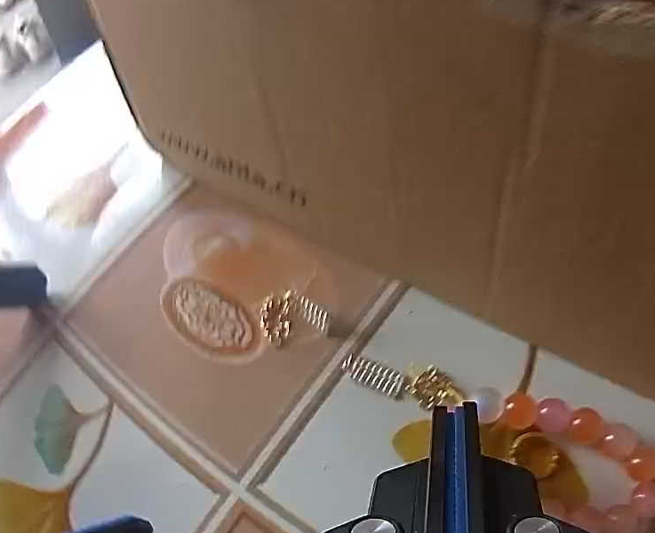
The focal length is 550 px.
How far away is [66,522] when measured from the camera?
4.74 inches

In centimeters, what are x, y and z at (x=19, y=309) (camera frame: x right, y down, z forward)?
(-10.1, 1.1, 16.2)

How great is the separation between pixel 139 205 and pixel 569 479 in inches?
5.94

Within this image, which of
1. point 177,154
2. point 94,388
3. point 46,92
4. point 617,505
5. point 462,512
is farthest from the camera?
point 46,92

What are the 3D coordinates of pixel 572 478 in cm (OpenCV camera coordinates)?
(5.3, 4.7, 11.0)

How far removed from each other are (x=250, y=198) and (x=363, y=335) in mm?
57

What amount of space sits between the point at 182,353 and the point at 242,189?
0.052m

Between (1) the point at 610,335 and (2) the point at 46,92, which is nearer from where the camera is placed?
(1) the point at 610,335

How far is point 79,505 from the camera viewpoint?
0.123m

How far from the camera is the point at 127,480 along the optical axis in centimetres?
12.5

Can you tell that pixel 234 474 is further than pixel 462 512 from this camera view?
Yes

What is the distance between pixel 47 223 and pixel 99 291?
44 millimetres

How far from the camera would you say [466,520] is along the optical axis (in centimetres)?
7.9

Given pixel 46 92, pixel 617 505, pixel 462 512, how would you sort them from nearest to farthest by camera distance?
pixel 462 512 < pixel 617 505 < pixel 46 92

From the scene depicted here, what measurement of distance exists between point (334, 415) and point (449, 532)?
5.3 cm

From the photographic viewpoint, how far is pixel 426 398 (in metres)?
0.128

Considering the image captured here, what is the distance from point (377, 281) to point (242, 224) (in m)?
0.046

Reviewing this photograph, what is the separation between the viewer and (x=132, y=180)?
0.617 ft

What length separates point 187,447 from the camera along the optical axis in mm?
128

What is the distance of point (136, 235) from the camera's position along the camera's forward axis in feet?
0.564

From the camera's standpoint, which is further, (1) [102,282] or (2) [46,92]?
(2) [46,92]

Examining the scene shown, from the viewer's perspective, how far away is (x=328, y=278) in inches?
5.99

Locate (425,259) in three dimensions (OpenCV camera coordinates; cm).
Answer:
(2.3, -0.2, 13.4)
